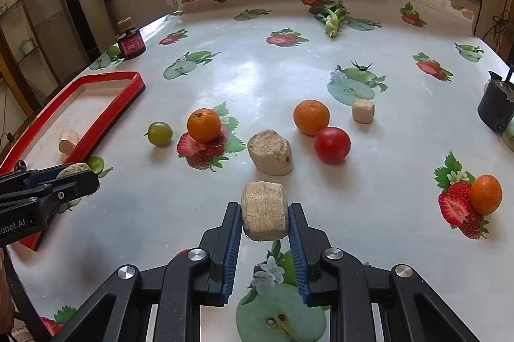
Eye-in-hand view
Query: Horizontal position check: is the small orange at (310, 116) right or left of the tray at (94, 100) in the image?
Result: Right
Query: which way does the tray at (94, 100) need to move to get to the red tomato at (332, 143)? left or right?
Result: Right
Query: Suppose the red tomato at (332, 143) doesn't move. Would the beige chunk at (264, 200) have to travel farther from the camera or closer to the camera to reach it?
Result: Farther
